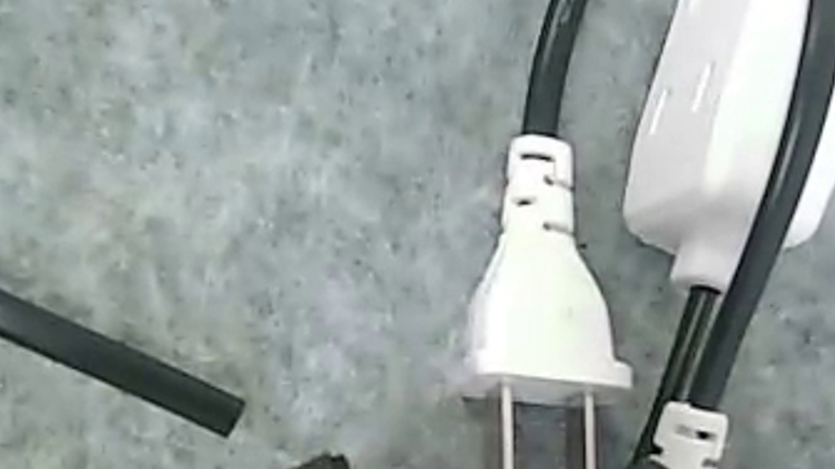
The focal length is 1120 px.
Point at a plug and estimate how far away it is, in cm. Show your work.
Pixel: (547, 318)
Edge pixels: (467, 316), (609, 316)
Size in the image = 609 − 467 = 142 px
Actual size ≈ 2.0 cm
Depth = focal length × actual size / size in the image = 1120 × 2.0 / 142 = 15.8 cm
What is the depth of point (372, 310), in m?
0.15
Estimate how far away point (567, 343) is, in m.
0.15
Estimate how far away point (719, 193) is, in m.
0.14
